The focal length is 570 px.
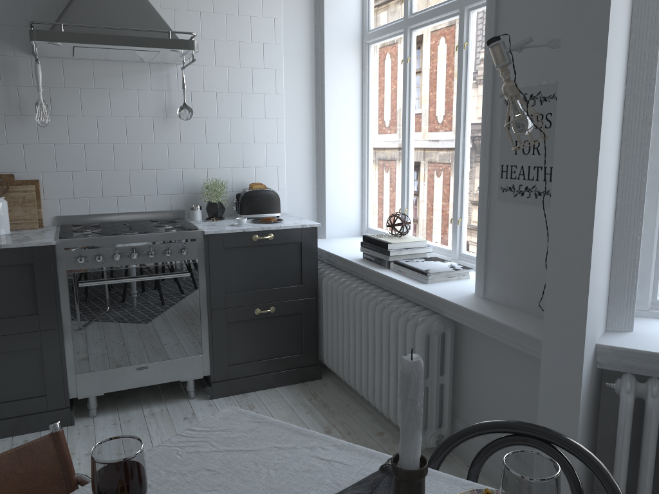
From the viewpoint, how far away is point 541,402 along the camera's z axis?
1.92 metres

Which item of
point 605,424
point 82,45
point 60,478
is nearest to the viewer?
point 60,478

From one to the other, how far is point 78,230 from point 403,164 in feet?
6.64

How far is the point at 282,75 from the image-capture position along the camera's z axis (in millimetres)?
3960

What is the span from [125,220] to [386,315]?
184 centimetres

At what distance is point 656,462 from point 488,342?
766 millimetres

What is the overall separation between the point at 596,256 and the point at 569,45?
2.16 ft

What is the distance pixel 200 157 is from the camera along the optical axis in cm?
382

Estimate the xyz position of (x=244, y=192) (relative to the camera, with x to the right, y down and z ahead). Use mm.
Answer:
(-563, -362, 3795)

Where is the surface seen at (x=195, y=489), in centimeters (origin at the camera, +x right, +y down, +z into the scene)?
(-27, 48, 114)

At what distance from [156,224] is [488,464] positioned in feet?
8.07

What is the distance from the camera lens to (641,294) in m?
2.26

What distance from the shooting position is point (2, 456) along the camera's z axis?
1.34 meters

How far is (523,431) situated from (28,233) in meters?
2.97

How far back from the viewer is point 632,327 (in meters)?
2.09

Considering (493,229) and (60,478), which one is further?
(493,229)

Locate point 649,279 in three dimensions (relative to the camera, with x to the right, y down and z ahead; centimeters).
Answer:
(125, 13, 224)

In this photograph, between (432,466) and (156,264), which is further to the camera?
(156,264)

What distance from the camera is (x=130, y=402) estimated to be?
343 centimetres

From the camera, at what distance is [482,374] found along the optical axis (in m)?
2.62

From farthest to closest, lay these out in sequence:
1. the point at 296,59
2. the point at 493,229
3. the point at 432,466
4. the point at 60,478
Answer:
the point at 296,59
the point at 493,229
the point at 60,478
the point at 432,466

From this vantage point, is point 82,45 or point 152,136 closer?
point 82,45

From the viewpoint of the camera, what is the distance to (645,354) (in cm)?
192
